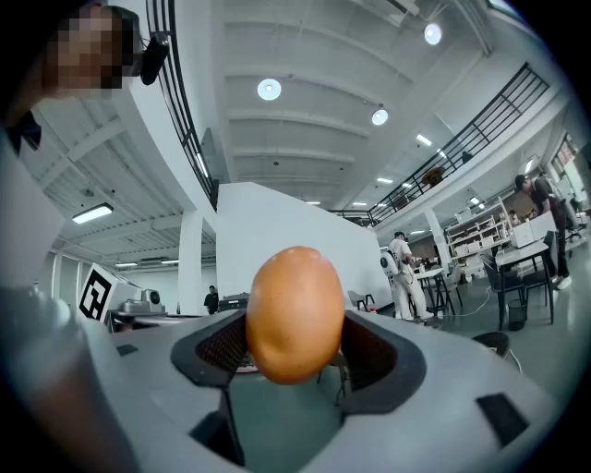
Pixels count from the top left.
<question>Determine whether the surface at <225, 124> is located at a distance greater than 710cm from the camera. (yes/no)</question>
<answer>No</answer>
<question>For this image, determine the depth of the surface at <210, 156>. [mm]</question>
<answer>About 4113mm</answer>
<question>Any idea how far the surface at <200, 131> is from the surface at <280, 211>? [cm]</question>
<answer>About 240.6cm</answer>
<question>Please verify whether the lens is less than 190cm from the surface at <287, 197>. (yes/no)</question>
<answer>No</answer>
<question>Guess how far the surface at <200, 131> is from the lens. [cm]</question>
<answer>About 207.0cm</answer>
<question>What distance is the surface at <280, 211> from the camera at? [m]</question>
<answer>About 2.952m</answer>
